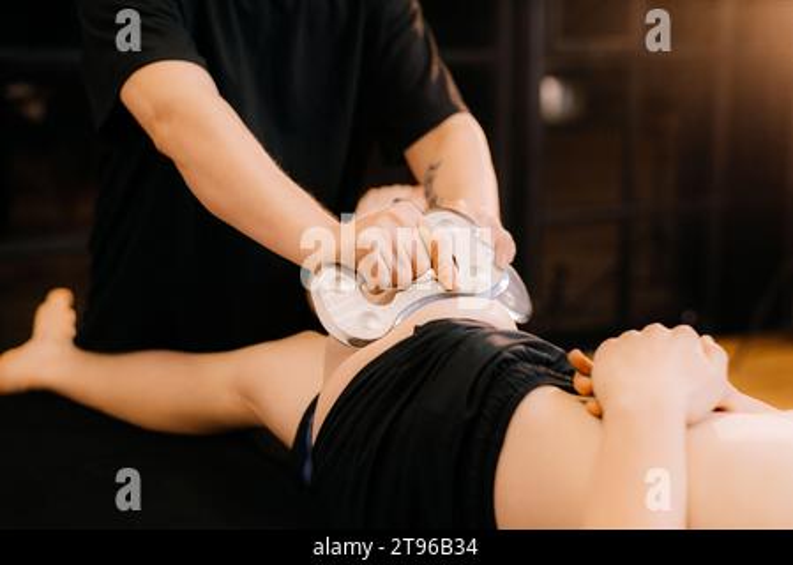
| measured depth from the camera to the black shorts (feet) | 6 |
